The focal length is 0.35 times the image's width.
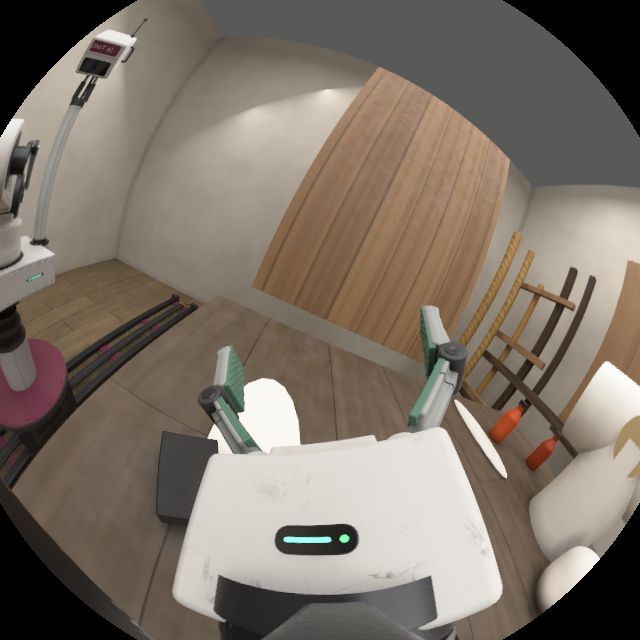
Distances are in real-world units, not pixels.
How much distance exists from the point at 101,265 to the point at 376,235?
104.11 inches

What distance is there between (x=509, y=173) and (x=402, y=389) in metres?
2.749

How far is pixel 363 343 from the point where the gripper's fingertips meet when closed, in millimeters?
2038

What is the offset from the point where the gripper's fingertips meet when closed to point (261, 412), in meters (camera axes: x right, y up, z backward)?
(-0.089, -0.118, -0.135)

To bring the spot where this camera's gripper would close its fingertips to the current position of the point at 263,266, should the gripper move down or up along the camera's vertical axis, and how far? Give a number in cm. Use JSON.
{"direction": "up", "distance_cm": 19.5}

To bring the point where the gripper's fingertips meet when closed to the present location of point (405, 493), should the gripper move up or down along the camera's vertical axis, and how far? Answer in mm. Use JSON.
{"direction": "down", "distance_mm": 25}

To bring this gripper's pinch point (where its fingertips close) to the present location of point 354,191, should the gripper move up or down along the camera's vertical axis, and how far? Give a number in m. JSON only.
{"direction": "up", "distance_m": 0.457}

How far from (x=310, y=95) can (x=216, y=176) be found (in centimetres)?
115.3

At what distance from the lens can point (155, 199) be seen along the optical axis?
157.2cm

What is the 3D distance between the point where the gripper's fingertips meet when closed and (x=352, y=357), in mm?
470

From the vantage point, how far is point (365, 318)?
0.781 metres

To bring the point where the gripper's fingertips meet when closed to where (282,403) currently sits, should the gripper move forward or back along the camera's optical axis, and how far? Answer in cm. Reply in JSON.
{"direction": "forward", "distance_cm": 17.2}

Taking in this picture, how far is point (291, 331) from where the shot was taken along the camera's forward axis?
0.583 metres

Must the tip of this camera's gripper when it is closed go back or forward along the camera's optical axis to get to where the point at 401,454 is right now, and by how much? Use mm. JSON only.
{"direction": "back", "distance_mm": 110}

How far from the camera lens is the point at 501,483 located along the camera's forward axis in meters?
0.309

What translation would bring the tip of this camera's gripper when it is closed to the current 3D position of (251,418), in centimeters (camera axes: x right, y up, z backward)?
(-9.9, -12.0, -11.7)

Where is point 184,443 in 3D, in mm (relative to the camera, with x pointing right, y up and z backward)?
(-132, -121, -165)

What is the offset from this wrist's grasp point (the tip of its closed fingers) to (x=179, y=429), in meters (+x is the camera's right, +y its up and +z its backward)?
(-0.171, -0.115, -0.047)

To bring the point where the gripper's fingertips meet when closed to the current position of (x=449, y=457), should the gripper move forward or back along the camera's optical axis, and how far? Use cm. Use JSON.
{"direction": "back", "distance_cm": 11.5}

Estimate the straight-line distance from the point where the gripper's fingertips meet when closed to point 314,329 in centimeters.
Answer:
192.8
